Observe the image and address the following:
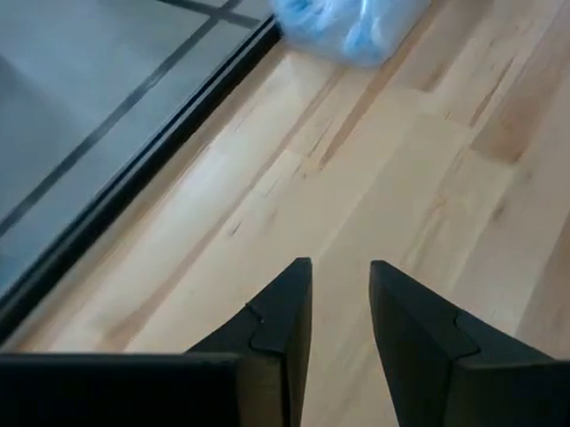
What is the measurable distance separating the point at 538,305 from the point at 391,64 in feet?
0.824

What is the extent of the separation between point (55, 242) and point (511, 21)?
46.7 cm

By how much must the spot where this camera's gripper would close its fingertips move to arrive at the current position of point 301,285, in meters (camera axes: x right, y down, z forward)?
(-0.013, -0.004, -0.021)

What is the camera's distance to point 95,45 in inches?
85.13

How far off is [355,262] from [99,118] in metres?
1.873

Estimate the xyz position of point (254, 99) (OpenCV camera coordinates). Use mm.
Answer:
(-30, -115, 389)

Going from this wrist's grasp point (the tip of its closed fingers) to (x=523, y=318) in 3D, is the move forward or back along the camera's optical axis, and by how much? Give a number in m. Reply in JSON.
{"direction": "forward", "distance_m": 0.125}

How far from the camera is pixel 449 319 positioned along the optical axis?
0.069 m

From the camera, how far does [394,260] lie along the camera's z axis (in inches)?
10.75

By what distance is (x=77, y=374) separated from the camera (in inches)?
1.40

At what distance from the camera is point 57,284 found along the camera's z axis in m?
0.334

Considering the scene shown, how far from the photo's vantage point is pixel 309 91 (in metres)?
0.376

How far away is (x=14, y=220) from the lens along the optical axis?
1630 millimetres

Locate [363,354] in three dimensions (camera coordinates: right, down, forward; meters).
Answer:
(0.052, 0.092, 0.248)

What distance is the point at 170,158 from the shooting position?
375 mm

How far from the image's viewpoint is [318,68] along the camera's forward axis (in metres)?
0.389

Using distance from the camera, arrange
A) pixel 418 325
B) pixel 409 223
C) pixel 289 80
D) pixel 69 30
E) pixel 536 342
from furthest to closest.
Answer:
pixel 69 30 → pixel 289 80 → pixel 409 223 → pixel 536 342 → pixel 418 325

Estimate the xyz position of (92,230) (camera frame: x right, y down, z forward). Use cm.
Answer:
(-16.8, 1.5, 34.4)

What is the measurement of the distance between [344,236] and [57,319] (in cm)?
24.0

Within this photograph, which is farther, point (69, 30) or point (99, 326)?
point (69, 30)

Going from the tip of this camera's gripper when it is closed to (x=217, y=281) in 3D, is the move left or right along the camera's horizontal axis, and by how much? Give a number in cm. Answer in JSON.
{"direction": "left", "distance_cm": 6.7}

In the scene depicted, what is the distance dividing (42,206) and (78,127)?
431 millimetres

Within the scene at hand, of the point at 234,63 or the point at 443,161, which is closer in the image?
the point at 443,161

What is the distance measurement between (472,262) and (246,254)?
0.166 meters

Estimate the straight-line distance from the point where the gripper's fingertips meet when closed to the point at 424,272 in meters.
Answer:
0.176

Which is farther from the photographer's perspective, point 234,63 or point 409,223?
point 234,63

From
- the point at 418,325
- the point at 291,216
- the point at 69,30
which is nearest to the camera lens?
the point at 418,325
